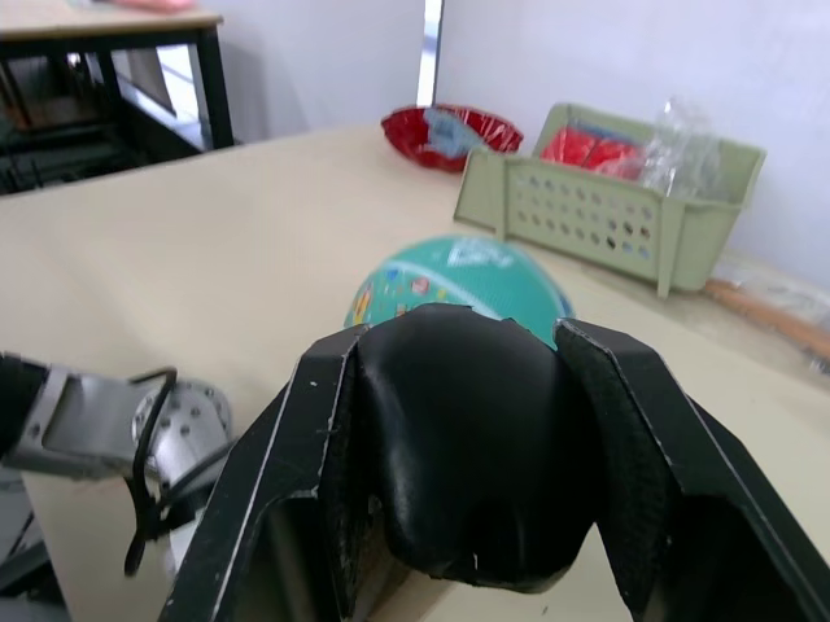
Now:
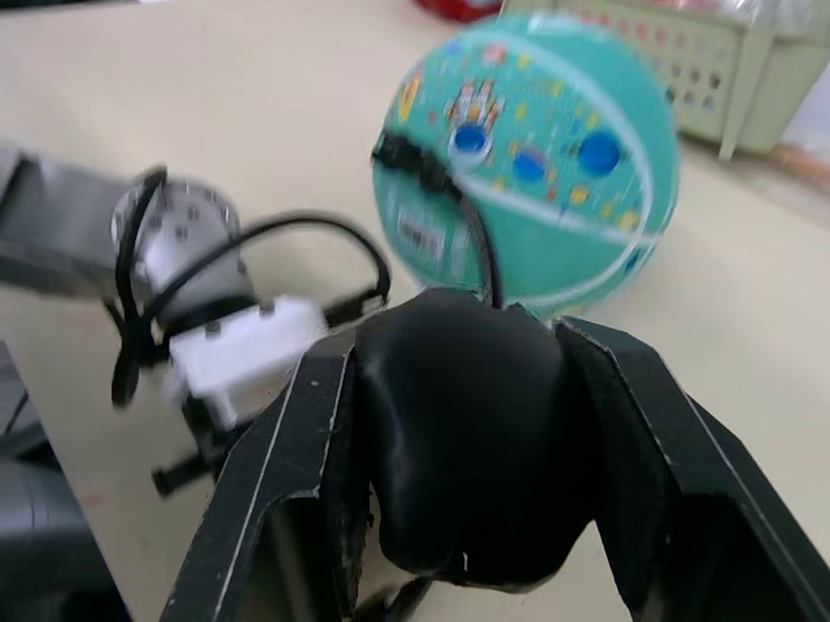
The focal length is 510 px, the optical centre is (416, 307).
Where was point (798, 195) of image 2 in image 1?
[728, 329]
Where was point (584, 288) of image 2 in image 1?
hidden
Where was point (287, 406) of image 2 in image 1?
on the gripper
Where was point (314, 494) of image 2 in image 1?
on the gripper
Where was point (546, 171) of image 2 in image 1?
hidden
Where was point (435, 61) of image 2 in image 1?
[380, 283]
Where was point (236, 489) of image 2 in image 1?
on the gripper
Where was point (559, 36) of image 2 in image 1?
[473, 266]
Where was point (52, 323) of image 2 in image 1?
[76, 493]
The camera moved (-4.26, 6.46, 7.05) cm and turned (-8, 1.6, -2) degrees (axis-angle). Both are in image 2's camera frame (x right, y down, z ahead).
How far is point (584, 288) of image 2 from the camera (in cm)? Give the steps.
Match in image 1: hidden, so can't triangulate
Depth: about 26.9 cm
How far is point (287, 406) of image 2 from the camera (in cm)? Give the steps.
Match in image 1: it moves with the camera, so can't triangulate
Depth: about 6.7 cm
